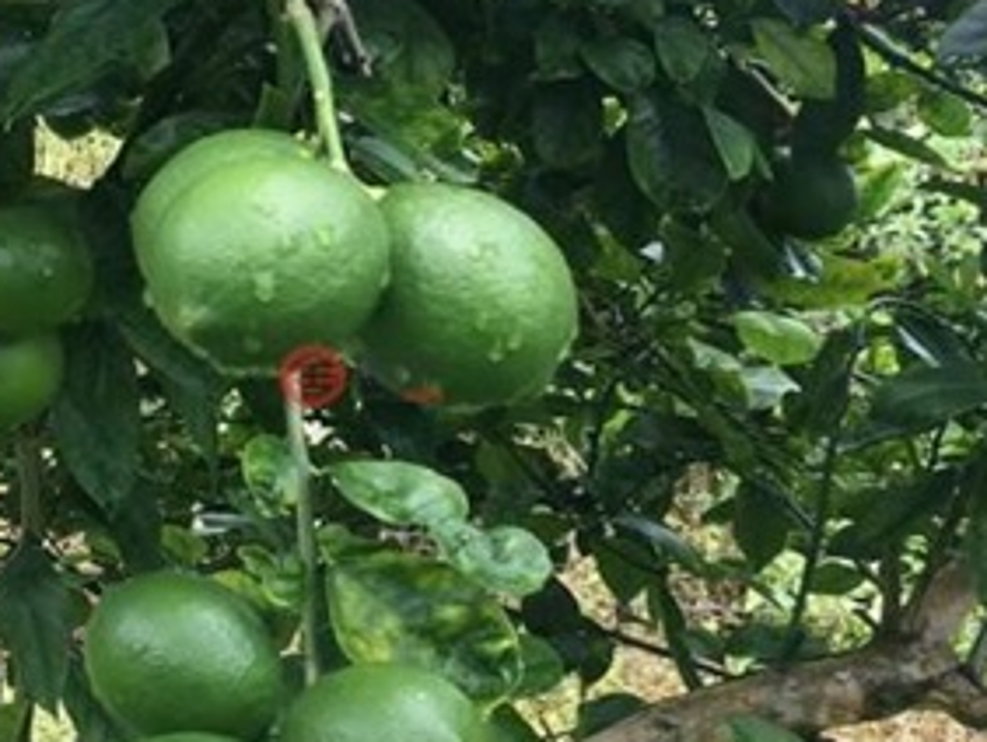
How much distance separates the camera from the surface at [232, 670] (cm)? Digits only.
97.7

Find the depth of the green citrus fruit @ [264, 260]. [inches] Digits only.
33.9

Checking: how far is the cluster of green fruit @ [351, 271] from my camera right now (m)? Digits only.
0.873

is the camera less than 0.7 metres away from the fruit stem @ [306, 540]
No.

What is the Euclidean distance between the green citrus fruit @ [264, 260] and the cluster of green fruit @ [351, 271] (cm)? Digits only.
2.6

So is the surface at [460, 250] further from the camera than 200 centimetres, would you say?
No.

